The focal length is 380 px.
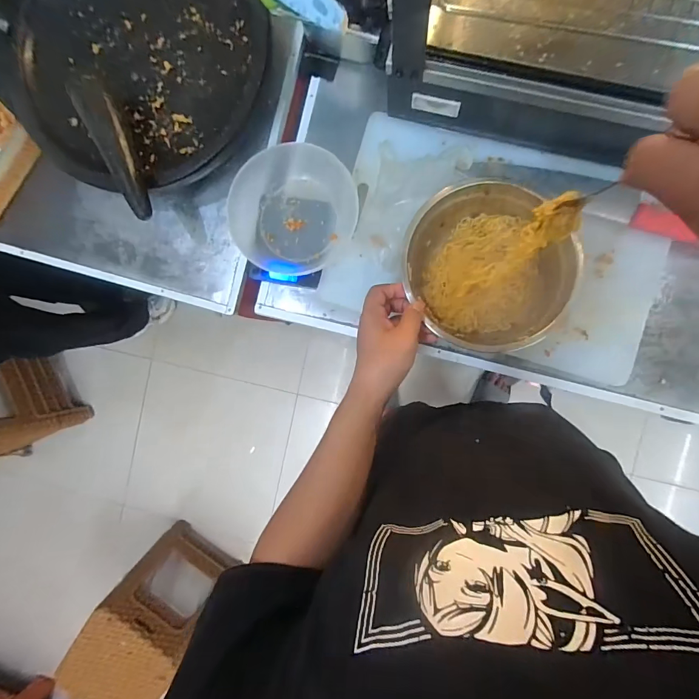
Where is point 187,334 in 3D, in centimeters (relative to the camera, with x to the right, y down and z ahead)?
(-62.7, -6.0, 148.6)

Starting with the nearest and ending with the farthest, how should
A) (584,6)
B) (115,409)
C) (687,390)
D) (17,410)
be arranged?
(584,6)
(687,390)
(17,410)
(115,409)

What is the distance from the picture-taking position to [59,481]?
1.620 metres

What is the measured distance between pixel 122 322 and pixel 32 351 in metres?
0.292

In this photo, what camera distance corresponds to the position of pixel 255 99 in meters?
0.526

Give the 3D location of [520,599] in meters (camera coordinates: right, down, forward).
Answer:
(0.089, 0.130, 0.200)

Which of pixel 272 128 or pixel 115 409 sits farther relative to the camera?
pixel 115 409

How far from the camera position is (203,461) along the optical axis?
1.642 metres

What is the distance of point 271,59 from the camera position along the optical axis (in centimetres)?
52.0

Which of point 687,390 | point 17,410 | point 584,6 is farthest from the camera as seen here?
point 17,410

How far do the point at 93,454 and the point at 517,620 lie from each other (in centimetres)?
181.9

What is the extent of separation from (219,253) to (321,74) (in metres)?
0.305

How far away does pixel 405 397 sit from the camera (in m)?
1.368

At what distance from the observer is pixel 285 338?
144.3 cm

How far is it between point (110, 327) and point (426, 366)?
1.197 meters

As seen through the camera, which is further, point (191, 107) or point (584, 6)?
point (191, 107)

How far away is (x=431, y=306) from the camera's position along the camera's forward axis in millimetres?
525

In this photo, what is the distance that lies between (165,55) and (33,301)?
0.883 m

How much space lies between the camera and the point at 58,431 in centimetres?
155.3

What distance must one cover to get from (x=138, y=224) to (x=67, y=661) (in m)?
1.270

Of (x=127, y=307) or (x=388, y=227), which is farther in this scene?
(x=127, y=307)

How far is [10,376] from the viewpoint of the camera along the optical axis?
1214 millimetres

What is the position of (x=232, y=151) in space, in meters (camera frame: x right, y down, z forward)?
(-0.165, -0.277, 0.540)
